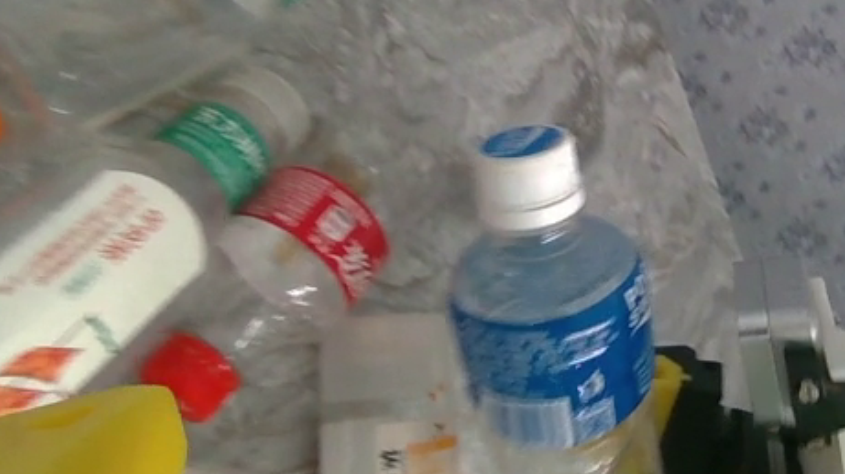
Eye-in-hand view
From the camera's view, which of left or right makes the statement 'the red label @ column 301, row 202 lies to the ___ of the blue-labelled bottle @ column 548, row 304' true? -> Left.
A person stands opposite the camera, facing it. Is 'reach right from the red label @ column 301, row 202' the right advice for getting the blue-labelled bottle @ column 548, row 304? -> No.
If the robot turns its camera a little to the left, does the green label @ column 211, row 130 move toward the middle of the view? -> Yes.
